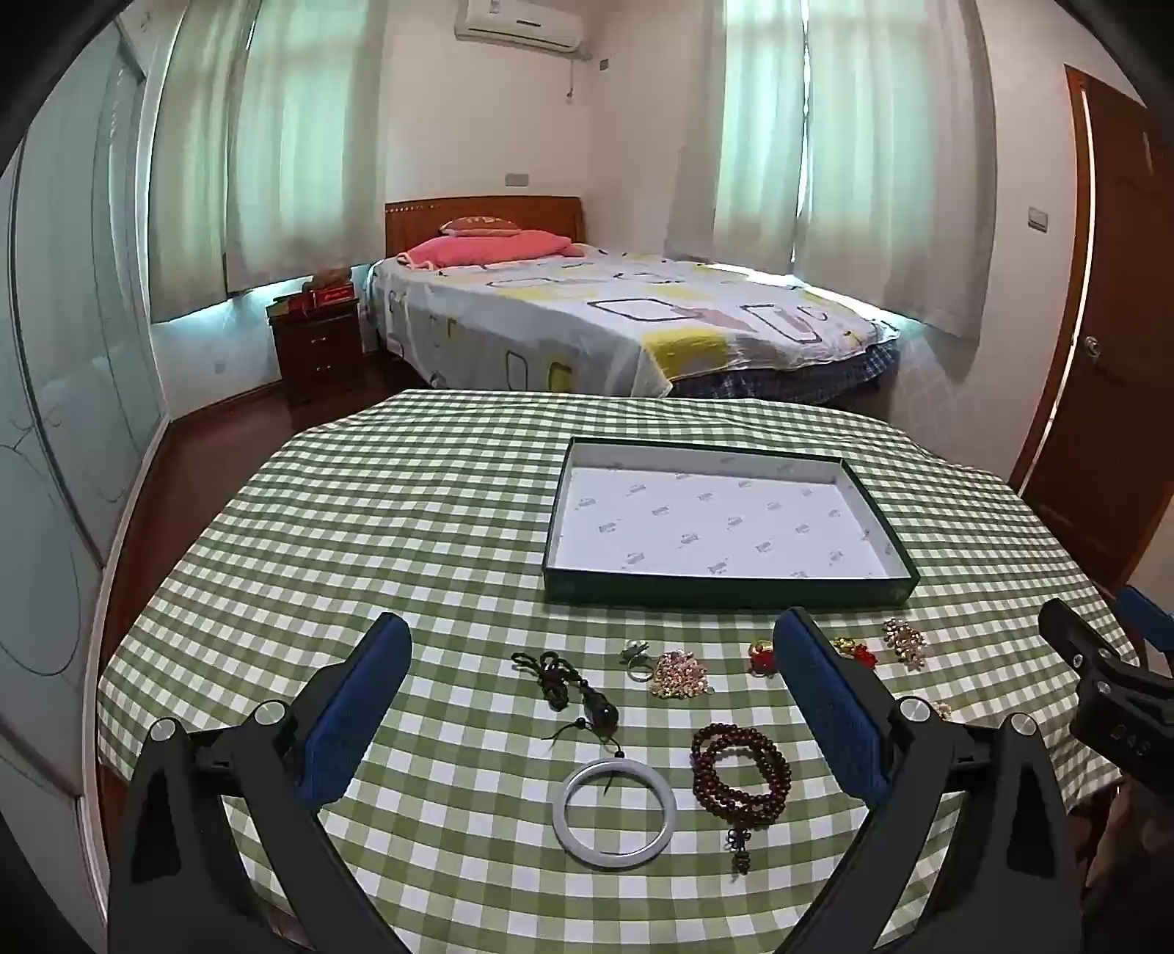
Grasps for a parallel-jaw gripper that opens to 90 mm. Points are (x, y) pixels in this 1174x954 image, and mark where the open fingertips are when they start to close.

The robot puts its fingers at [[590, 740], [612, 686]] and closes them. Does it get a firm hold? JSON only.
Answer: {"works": true}

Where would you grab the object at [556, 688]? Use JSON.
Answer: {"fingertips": [[573, 721], [607, 687]]}

